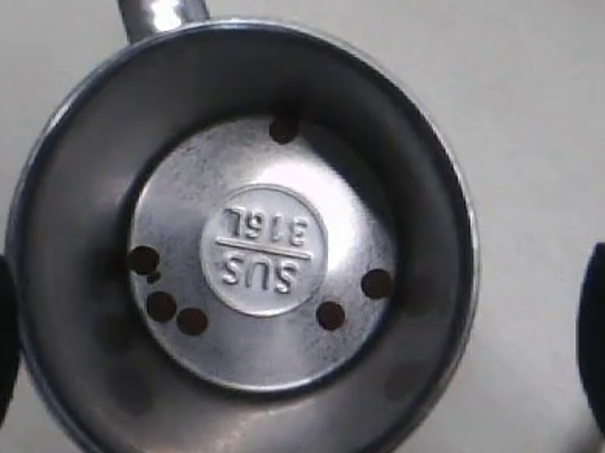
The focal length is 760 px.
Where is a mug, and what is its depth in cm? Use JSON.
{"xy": [240, 237], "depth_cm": 20.5}
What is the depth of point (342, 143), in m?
0.202
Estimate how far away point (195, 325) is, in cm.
20.1
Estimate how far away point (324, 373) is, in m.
0.199
